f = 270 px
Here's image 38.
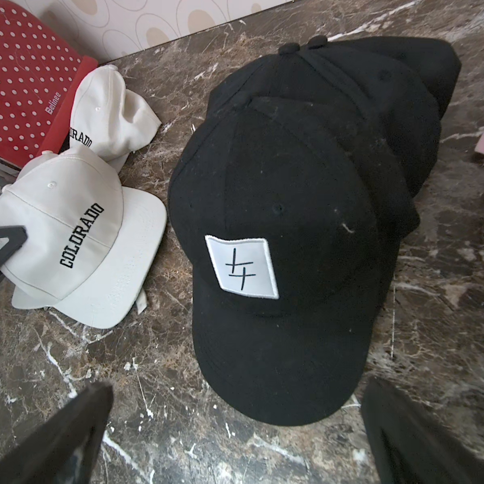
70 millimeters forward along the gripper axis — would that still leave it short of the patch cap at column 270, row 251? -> yes
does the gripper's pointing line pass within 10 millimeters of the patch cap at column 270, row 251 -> no
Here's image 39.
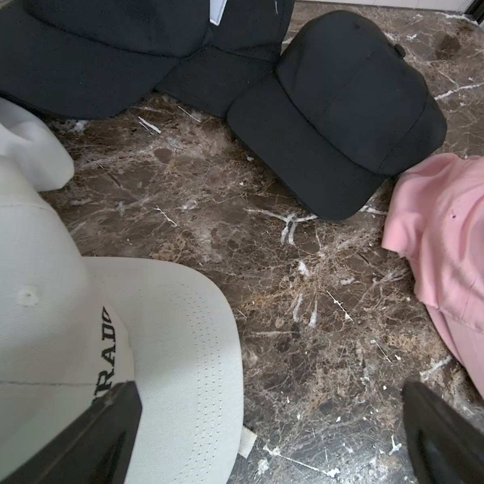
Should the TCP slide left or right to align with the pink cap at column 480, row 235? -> right
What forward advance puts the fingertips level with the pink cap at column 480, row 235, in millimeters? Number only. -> 155
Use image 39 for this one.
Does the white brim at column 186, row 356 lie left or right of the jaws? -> left
